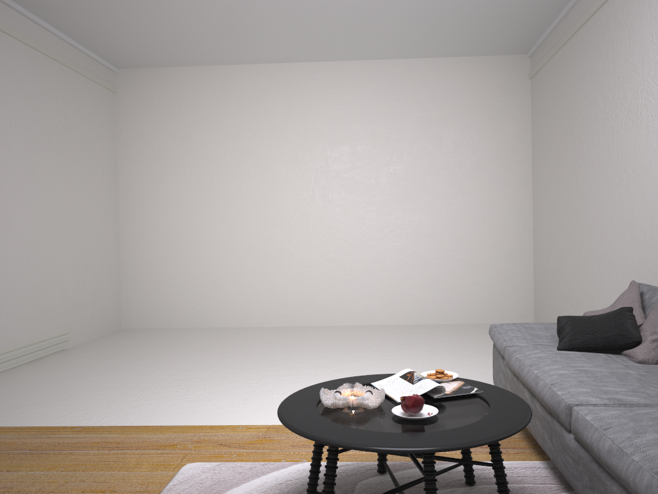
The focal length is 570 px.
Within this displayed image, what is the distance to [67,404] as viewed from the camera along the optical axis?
151 inches

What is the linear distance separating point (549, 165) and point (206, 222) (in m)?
4.06

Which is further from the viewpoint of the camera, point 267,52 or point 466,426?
point 267,52

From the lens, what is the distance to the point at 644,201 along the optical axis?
13.1 ft

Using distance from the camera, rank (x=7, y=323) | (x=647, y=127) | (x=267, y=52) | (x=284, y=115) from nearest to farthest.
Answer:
(x=647, y=127), (x=7, y=323), (x=267, y=52), (x=284, y=115)

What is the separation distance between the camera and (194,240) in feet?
23.0

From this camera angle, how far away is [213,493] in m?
2.40

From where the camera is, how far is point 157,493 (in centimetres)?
243

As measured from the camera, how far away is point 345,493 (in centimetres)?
237

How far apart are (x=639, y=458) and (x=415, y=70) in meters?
5.90

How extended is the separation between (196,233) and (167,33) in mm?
2345

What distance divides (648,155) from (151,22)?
15.1ft

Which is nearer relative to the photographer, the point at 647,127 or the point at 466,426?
the point at 466,426

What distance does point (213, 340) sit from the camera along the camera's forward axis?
613 cm

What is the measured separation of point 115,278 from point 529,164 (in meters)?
5.20

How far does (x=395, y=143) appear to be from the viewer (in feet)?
22.6

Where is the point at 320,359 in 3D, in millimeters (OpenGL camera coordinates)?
(-273, -996, -5056)

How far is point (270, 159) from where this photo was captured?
696cm

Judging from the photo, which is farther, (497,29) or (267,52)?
(267,52)

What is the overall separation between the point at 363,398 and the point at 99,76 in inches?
236

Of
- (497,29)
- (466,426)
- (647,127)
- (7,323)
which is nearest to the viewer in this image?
(466,426)

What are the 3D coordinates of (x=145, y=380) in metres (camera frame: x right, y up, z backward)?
(-1.61, -1.04, -4.45)

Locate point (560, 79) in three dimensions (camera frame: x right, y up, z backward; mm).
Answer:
(2097, 1693, -5734)
